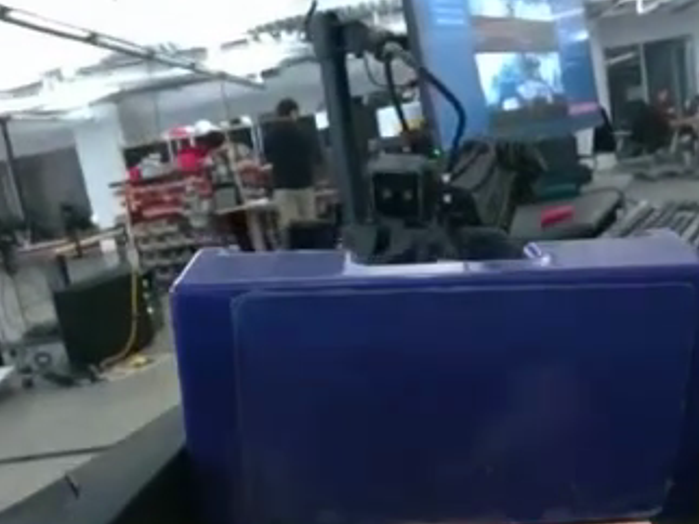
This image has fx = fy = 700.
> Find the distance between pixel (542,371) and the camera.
8 cm
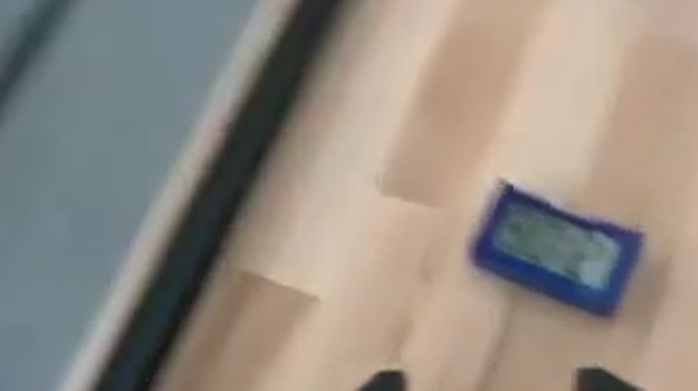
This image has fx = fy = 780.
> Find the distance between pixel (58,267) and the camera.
140 cm
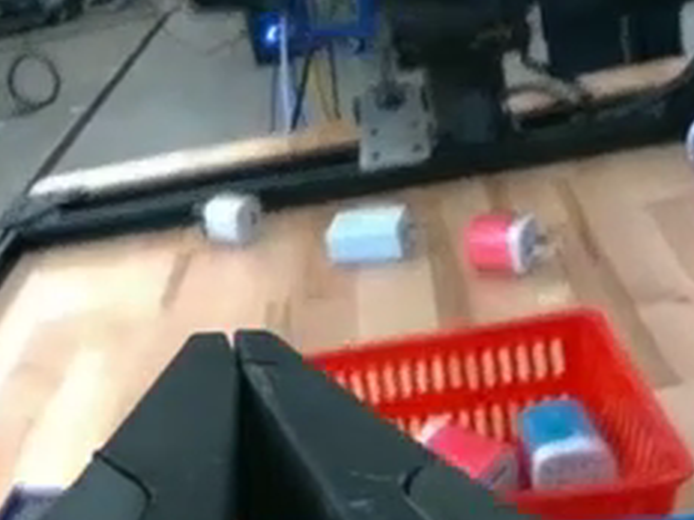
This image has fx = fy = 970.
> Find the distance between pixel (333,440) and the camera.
8 cm
